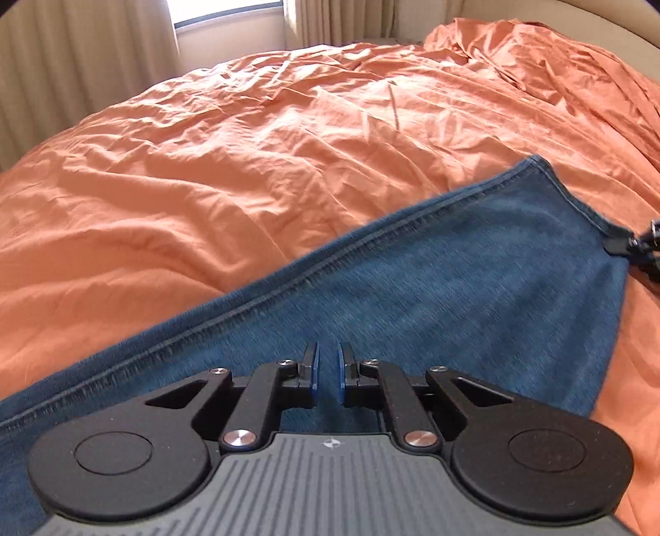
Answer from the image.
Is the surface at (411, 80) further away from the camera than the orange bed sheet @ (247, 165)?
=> Yep.
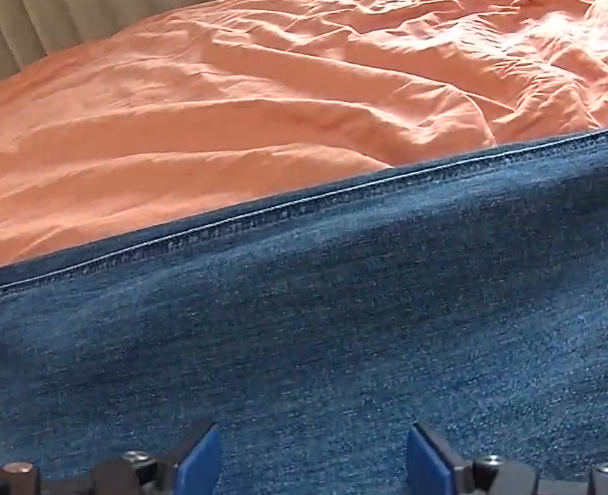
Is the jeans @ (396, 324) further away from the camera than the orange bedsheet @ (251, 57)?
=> Nope.
